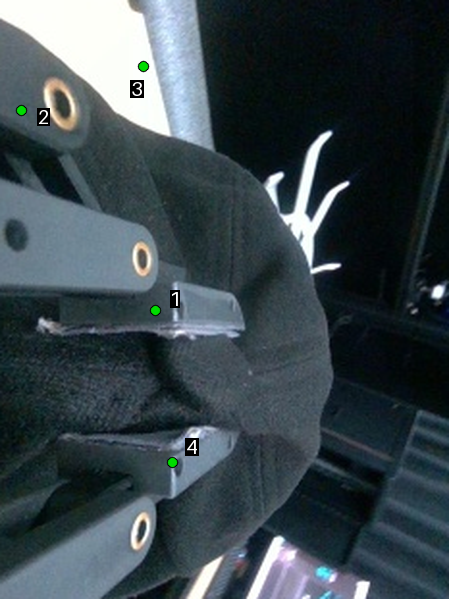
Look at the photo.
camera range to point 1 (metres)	0.078
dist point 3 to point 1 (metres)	0.699
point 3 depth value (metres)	0.668
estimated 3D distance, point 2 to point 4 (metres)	0.059
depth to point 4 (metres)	0.075
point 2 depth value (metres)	0.052
